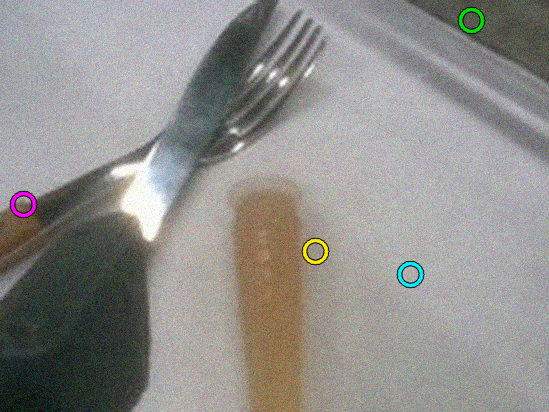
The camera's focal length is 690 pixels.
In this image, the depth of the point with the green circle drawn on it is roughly 21.8 centimeters.
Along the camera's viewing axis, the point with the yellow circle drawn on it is 19.2 centimeters out.
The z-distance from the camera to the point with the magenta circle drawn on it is 20.5 centimeters.
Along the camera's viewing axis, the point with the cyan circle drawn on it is 18.3 centimeters out.
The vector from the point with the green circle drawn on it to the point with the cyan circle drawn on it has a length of 8.9 centimeters.
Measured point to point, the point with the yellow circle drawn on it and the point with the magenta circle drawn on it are 8.7 centimeters apart.
